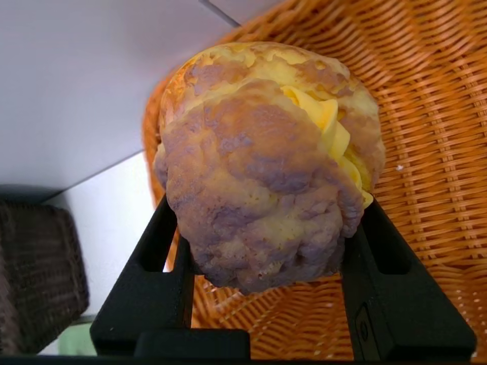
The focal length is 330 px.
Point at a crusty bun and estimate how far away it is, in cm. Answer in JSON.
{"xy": [268, 198], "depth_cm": 8.2}
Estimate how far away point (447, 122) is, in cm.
19.3
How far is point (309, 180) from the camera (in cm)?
8.2
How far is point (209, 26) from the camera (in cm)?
18.9
